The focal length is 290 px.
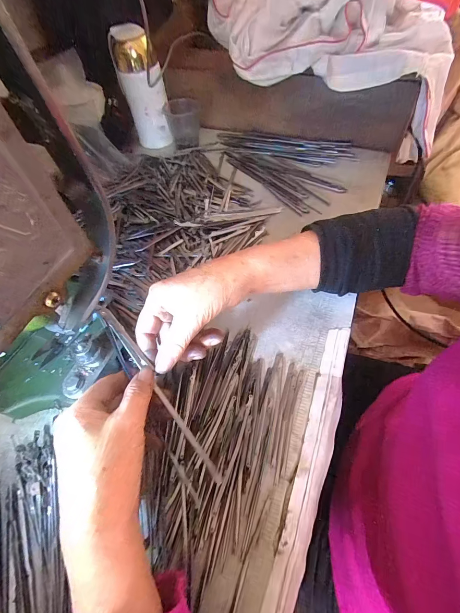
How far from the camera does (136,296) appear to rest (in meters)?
0.348

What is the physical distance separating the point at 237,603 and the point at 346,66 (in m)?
0.620

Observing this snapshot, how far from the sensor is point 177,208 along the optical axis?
0.411 m

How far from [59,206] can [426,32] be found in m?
0.583

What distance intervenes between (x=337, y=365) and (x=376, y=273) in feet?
0.357

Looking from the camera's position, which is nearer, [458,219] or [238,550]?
[238,550]

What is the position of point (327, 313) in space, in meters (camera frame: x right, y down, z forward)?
(0.110, 0.008, 0.327)

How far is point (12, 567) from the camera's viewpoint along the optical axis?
22.1 cm

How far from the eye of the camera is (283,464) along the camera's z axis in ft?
0.811

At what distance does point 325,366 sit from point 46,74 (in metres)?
0.532

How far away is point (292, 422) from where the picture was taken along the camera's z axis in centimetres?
26.5

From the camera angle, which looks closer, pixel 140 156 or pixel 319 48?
pixel 319 48

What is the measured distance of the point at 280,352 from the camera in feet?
0.995

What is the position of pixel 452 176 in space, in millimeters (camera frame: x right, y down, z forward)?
(1103, -645, 1444)

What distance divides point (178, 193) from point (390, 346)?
49.5 cm

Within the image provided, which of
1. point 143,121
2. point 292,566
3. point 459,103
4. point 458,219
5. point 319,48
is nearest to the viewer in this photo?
point 292,566

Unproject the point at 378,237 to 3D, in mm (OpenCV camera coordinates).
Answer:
(148, -68, 290)

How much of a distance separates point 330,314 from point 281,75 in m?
0.381

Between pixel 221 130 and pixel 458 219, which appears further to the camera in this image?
pixel 221 130

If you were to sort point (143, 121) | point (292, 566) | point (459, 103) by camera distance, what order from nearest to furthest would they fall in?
point (292, 566), point (143, 121), point (459, 103)

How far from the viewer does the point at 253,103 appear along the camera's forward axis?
495 millimetres

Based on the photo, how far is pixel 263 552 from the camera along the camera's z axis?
0.718 feet

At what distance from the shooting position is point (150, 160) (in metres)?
0.508
